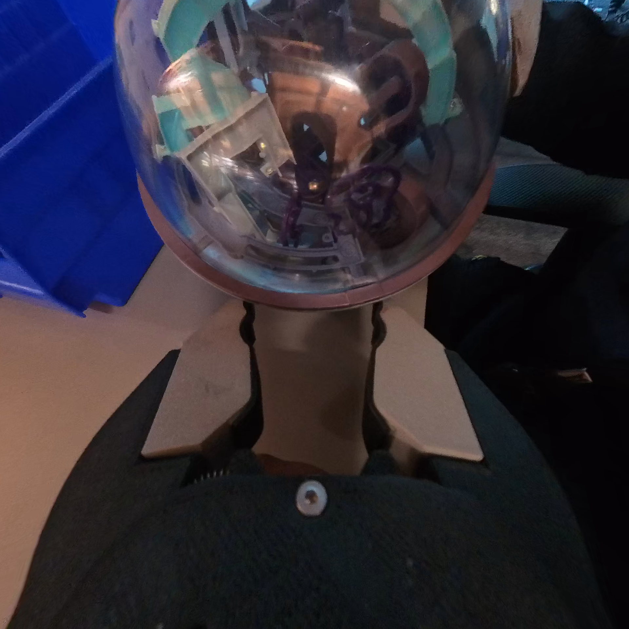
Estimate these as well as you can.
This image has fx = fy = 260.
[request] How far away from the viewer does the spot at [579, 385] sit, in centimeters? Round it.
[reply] 17 cm.
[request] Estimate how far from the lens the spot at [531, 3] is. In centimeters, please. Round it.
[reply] 10 cm.
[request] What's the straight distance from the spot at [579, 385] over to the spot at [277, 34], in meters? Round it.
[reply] 0.24 m.
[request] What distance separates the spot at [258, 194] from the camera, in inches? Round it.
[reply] 3 in.
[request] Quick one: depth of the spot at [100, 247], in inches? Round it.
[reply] 6 in.
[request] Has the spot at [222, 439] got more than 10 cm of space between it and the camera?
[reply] No.
